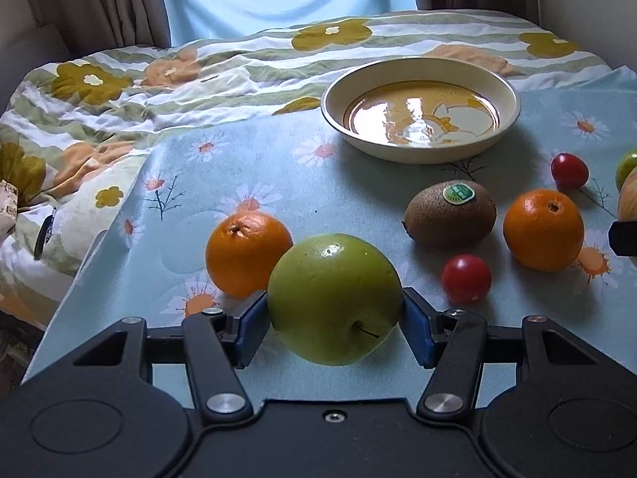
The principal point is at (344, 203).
What is the position of the green apple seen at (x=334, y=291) in m, measured from the camera along the axes x right, y down, z forward?

0.000, 0.026, 0.123

